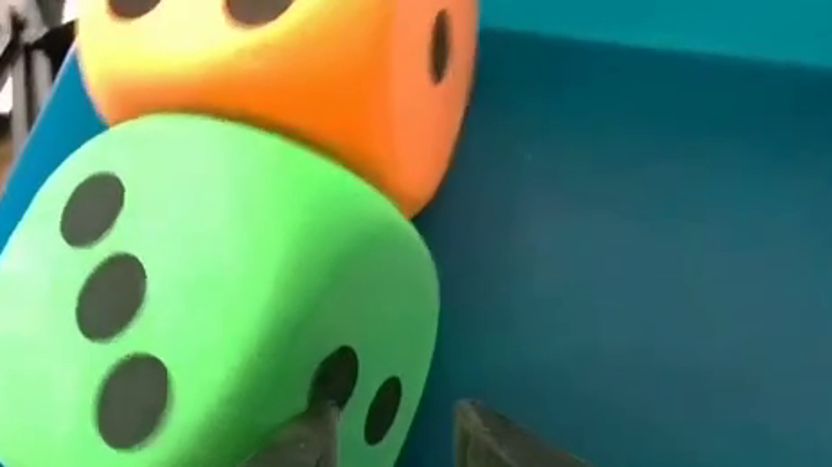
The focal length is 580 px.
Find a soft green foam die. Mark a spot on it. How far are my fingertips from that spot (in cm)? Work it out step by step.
Where the fingertips would meet: at (398, 421), depth ~ 11.0 cm
Soft green foam die: at (214, 295), depth ~ 9.7 cm
Ahead = object depth - fingertip depth = 9.7 - 11.0 = -1.3 cm
Right of the fingertips ~ -3.2 cm
Down from the fingertips ~ -2.3 cm
Straight-line distance = sqrt(ahead**2 + right**2 + down**2) = sqrt((-1.3)**2 + (-3.2)**2 + (-2.3)**2) = 4.1 cm
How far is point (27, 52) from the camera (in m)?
0.23
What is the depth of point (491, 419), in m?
0.10
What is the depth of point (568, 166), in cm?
17.1
